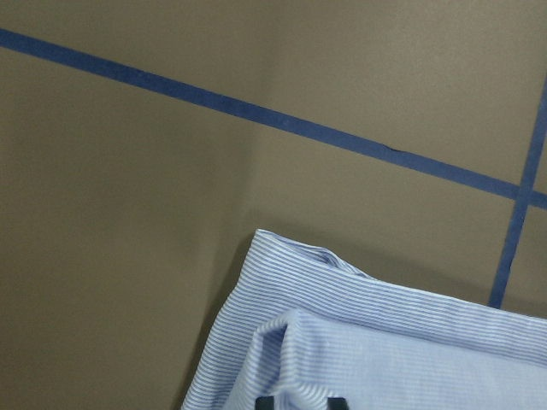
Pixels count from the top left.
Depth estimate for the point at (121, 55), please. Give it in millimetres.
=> 230
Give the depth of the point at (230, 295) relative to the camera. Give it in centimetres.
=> 23
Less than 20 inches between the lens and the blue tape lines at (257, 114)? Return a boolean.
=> true
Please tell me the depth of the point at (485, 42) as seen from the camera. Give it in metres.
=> 0.26
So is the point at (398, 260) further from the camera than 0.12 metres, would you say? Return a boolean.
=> true
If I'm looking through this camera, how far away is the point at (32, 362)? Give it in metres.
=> 0.23
